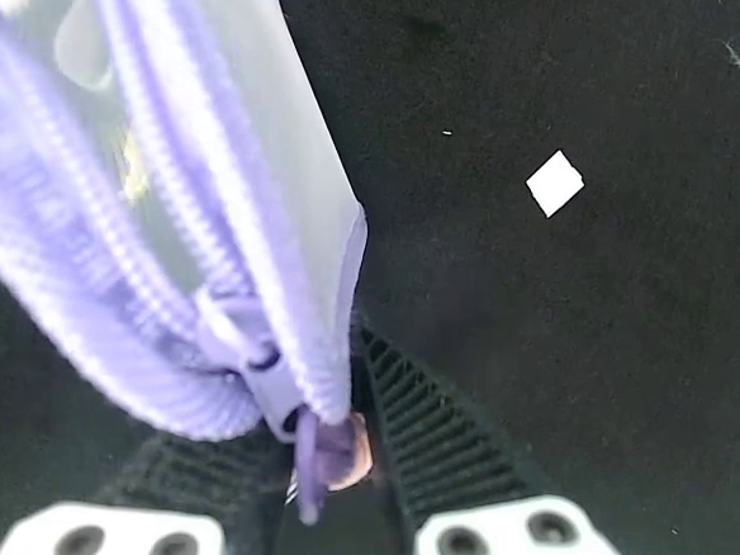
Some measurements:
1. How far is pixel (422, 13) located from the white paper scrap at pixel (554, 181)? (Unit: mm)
It's about 100 mm.
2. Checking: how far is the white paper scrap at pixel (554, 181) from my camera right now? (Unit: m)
Somewhere near 0.277 m.
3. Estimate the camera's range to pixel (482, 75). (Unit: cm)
I'd estimate 26.4 cm.
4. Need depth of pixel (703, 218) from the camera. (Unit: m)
It's 0.286 m away.
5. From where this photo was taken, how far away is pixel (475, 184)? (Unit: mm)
Its depth is about 273 mm.
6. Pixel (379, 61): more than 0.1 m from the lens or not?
yes
